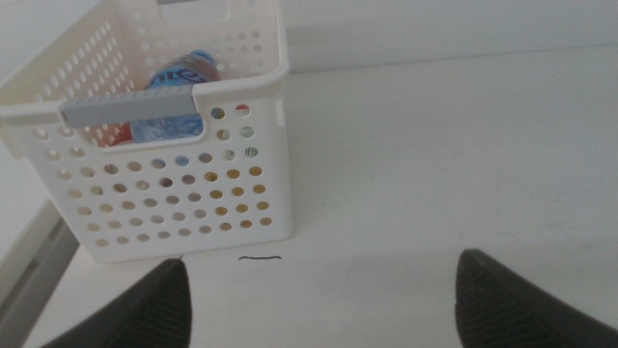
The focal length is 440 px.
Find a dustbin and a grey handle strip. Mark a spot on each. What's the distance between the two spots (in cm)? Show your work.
Dustbin: pixel (164, 193), depth ≈ 30.1 cm
Grey handle strip: pixel (126, 105), depth ≈ 24.4 cm
Difference in the image plane ≈ 5.1 cm
Depth difference = 30.1 - 24.4 = 5.7 cm
Total distance = √(difference in the image plane² + depth difference²) = √(5.1² + 5.7²) = 7.6 cm
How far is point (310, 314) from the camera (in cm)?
29.5
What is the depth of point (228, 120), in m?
0.26
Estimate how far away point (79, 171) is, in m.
0.28
